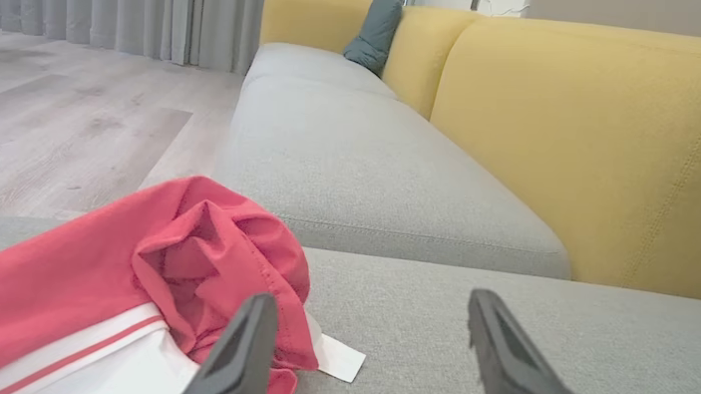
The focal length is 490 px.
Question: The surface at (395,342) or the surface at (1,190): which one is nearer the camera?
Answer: surface at (395,342)

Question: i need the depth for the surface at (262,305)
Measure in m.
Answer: 0.09

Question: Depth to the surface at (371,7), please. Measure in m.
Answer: 2.60

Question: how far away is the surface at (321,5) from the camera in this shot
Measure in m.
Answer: 2.76

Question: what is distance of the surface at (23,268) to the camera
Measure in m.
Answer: 0.24

